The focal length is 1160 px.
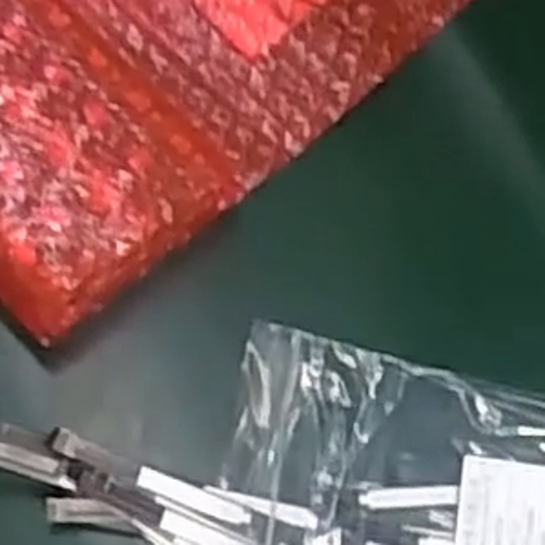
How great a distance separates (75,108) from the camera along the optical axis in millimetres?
406

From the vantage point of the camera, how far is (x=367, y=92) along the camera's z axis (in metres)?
0.443

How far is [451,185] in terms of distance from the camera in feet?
1.380

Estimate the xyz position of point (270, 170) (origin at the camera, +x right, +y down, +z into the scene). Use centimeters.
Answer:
(-0.1, -3.8, 43.3)

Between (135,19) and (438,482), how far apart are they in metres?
0.212

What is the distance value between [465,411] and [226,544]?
93 mm

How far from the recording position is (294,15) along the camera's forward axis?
1.491 feet

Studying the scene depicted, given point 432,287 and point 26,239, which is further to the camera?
point 432,287

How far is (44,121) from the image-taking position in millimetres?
403

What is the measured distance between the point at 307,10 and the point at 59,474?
0.205m

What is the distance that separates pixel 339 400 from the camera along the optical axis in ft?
1.288

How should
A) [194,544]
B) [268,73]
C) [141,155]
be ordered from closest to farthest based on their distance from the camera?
[194,544], [141,155], [268,73]

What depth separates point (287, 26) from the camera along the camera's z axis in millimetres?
454

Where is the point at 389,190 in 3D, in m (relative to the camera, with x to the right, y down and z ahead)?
(0.043, -0.030, 0.425)

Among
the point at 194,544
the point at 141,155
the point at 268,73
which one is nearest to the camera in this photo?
the point at 194,544

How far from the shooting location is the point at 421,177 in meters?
0.422

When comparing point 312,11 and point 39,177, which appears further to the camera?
point 312,11

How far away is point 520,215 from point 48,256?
16.8 centimetres

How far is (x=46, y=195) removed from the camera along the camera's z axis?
390mm

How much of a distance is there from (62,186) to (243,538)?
0.131 meters

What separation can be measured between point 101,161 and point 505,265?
150mm

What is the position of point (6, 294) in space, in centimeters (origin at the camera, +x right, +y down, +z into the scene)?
(-8.8, 0.7, 38.9)

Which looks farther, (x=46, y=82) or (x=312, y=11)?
(x=312, y=11)
